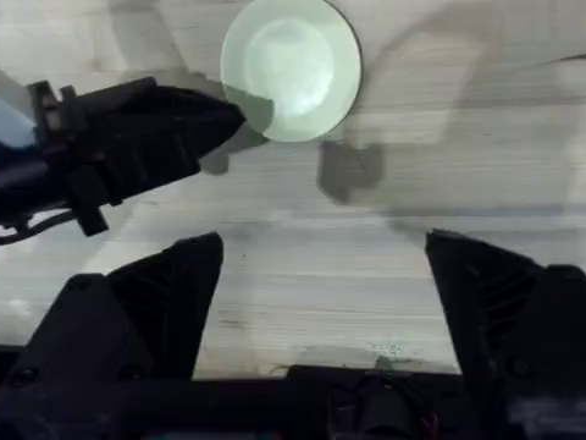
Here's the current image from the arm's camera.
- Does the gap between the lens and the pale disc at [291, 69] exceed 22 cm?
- Yes.
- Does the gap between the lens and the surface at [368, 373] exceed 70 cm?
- No.
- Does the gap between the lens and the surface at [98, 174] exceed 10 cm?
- Yes.
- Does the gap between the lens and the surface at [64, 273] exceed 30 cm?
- Yes.
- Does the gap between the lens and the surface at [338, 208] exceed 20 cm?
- Yes.
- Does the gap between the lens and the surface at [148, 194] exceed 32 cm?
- Yes.
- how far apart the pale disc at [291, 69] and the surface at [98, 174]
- Somewhere around 17.4 cm.
